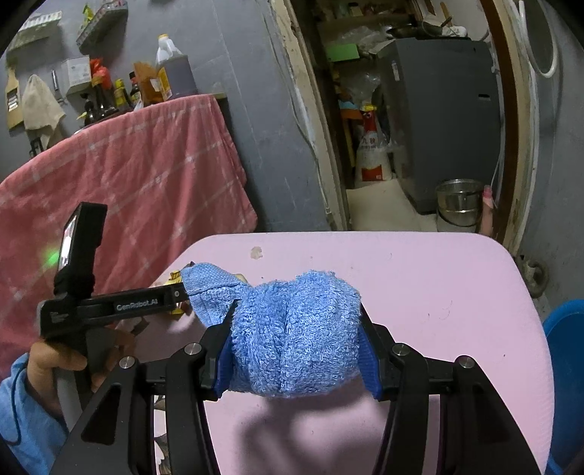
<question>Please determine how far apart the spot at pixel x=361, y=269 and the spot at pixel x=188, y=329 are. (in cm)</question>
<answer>18.5</answer>
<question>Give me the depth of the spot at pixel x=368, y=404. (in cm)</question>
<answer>11.3</answer>
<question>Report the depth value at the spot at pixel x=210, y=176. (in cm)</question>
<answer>49.9</answer>
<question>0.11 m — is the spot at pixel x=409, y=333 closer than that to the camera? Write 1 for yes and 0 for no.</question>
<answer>0</answer>
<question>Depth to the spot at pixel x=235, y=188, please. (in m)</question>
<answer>0.590</answer>
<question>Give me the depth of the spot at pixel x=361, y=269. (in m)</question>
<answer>0.220</answer>
